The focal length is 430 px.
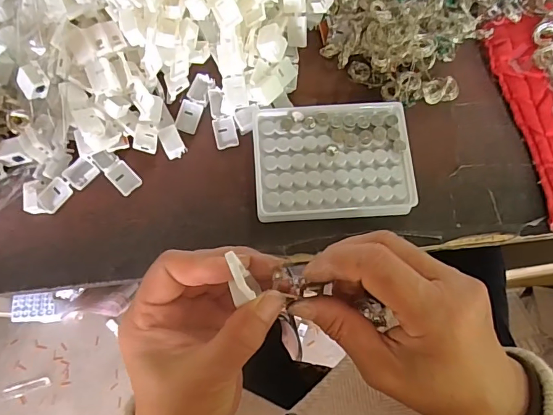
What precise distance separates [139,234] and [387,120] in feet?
0.760

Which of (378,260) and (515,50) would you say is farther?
(515,50)

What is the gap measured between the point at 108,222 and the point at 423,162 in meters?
0.281

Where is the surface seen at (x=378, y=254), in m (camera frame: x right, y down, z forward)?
(0.048, 0.022, 0.207)

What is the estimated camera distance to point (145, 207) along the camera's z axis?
375 mm

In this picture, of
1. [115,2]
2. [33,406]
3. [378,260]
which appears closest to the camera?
[378,260]

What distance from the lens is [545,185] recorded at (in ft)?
1.250

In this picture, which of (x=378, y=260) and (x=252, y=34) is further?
(x=252, y=34)

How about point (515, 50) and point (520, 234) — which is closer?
point (520, 234)

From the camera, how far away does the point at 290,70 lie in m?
0.394

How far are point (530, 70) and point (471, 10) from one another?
82mm

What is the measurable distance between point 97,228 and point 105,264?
0.106 feet

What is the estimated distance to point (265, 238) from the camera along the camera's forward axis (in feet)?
1.215

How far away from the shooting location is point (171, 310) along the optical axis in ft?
0.777

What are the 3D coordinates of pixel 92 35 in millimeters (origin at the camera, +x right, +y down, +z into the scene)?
(-154, -143, 363)

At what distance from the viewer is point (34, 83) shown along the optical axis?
320mm

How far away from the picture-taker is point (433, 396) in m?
0.213

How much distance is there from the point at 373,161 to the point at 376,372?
0.190m

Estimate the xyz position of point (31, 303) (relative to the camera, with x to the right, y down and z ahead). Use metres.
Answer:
(-0.511, 0.200, 0.906)

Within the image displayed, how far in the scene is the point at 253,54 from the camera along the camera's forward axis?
1.243ft

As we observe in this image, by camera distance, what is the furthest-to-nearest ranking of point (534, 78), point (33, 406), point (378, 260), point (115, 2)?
point (33, 406) > point (534, 78) > point (115, 2) > point (378, 260)

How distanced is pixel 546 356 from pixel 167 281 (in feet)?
3.163

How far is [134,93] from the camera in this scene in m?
0.380
